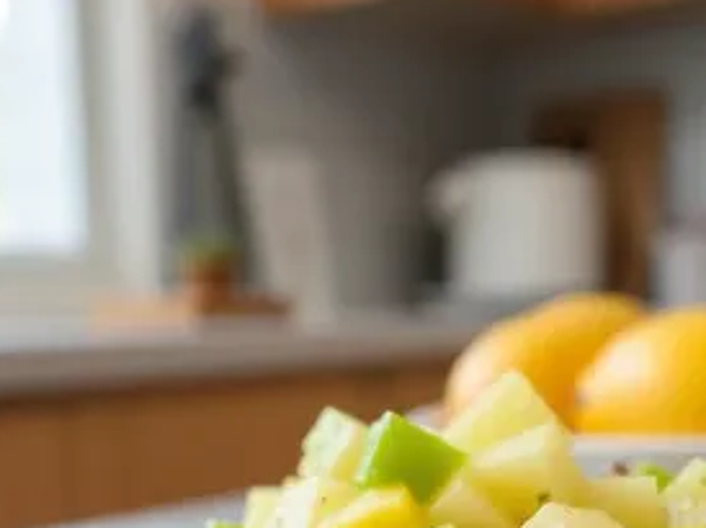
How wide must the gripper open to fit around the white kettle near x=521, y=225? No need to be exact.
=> approximately 18 cm
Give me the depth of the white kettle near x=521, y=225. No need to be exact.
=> approximately 255 cm
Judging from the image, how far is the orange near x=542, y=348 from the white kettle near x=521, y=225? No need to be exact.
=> approximately 172 cm
